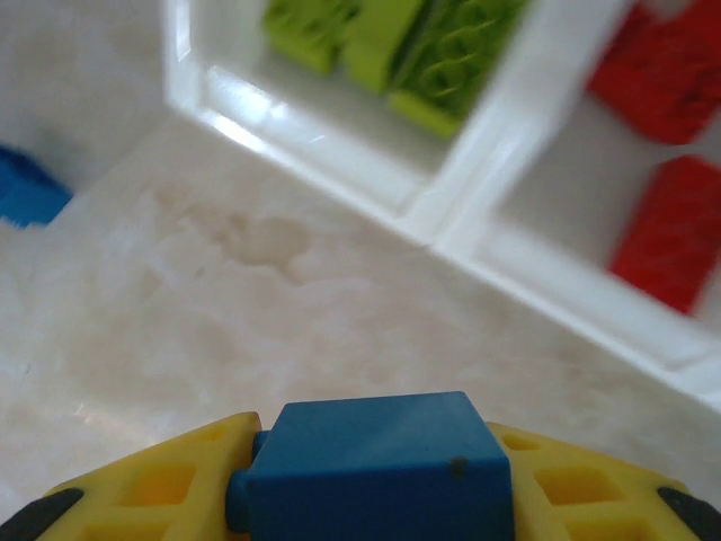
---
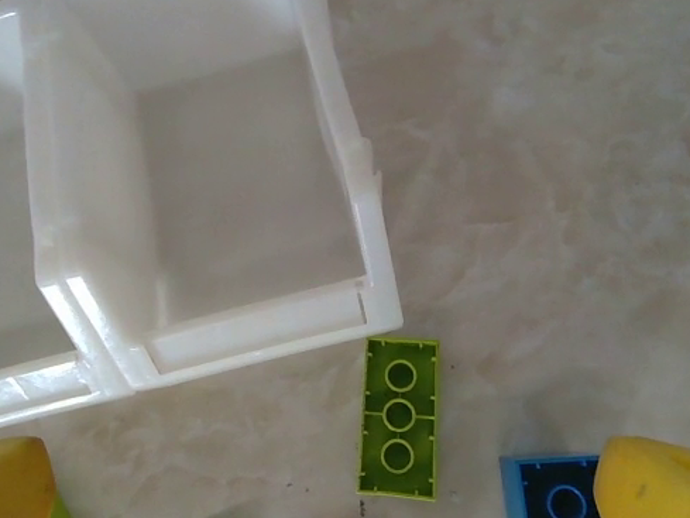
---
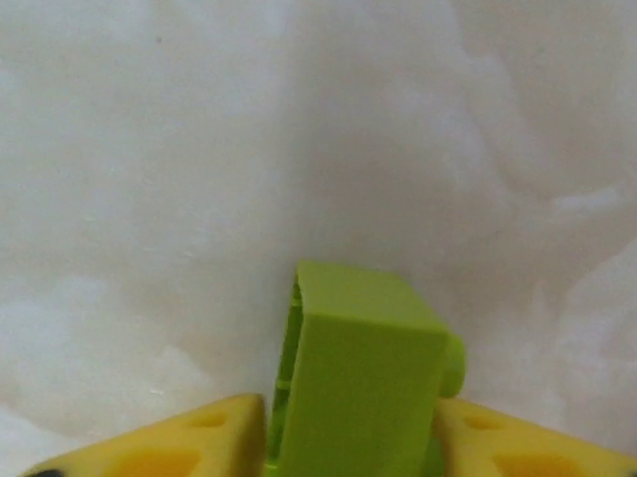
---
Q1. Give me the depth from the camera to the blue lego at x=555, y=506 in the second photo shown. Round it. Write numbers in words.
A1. twenty centimetres

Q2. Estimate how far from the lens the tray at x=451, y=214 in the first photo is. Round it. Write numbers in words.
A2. sixteen centimetres

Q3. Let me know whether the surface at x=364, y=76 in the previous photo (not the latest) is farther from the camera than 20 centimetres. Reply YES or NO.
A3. YES

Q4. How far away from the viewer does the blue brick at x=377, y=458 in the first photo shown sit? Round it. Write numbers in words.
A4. seven centimetres

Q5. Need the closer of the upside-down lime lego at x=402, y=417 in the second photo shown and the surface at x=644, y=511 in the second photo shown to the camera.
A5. the surface at x=644, y=511 in the second photo shown

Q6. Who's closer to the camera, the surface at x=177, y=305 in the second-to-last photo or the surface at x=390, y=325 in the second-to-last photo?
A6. the surface at x=390, y=325 in the second-to-last photo

